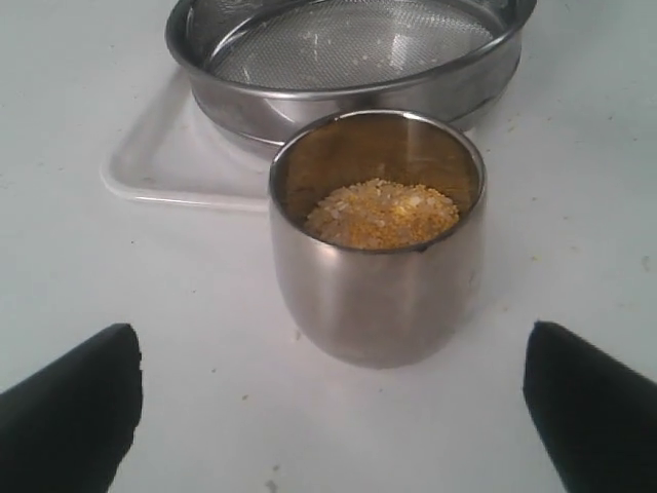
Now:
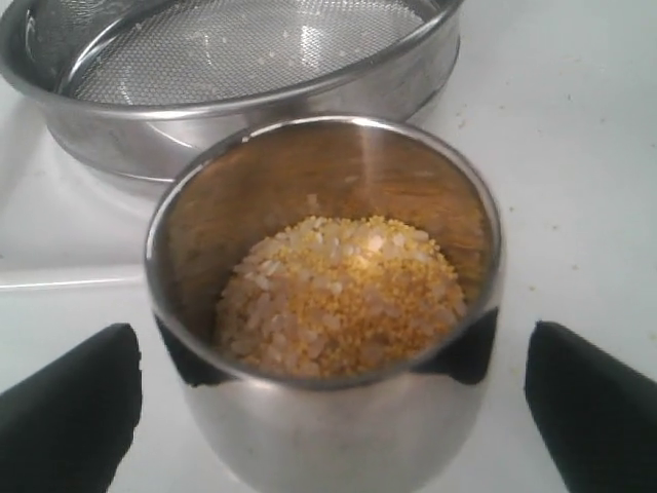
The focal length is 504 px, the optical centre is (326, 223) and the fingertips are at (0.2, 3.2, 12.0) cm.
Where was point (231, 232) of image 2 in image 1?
[321, 179]
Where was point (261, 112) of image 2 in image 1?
[348, 101]
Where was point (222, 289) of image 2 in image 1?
[308, 214]
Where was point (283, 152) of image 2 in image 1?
[360, 131]
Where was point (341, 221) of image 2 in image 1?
[396, 184]
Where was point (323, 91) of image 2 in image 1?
[395, 90]
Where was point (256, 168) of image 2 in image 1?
[342, 140]
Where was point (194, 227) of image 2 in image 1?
[301, 172]
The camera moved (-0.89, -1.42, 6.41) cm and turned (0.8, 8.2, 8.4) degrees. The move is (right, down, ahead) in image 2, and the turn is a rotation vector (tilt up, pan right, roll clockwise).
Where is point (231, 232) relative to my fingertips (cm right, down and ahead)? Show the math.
In image 1: (321, 179)
Lens distortion: small
With the camera's turn undone = (321, 179) rotated by (-0.8, -8.2, -8.4) degrees = (243, 192)
Parallax in y = 192 - 232 = -40 px
Pixels from centre = 192 - 223 = -31 px
Depth = (focal length * move down - pixels from centre * move ahead) / parallax = (504 * (-1.42) - (-31) * 6.41) / (-40) = (-715.68 - (-198.71)) / (-40) = -516.97 / (-40) = 12.9 cm
Right of the camera = (x - centre x) * depth / focal length = (231 - 326) * 12.9 / 504 = -2.4 cm
Down from the camera = (y - centre y) * depth / focal length = (232 - 223) * 12.9 / 504 = 0.2 cm
Offset = (right, down, depth) - fingertips = (-2.4, 0.2, 12.9) - (0.2, 3.2, 12.0) = (-2.6, -3.0, 0.9) cm
Would closing now pinch that exact spot? no
